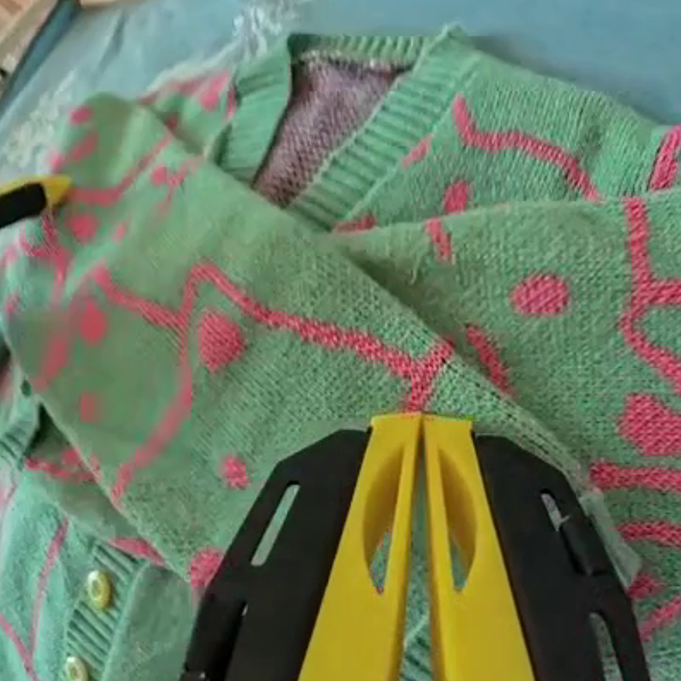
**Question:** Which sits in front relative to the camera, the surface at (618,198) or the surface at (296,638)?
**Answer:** the surface at (296,638)

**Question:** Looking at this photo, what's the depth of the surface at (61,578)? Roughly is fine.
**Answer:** 26 centimeters

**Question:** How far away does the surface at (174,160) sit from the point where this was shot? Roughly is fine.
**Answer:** 30 centimeters

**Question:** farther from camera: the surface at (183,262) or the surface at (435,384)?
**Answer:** the surface at (183,262)

